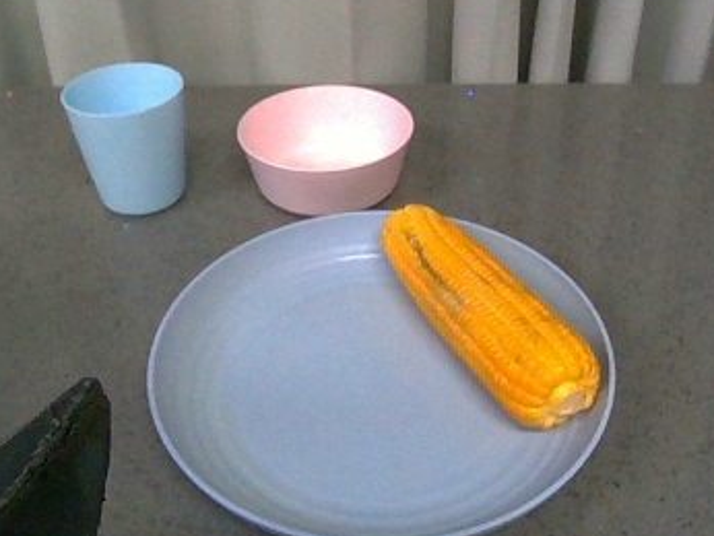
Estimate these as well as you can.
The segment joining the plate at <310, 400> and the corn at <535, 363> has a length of 113 mm.
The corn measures 48 mm across.
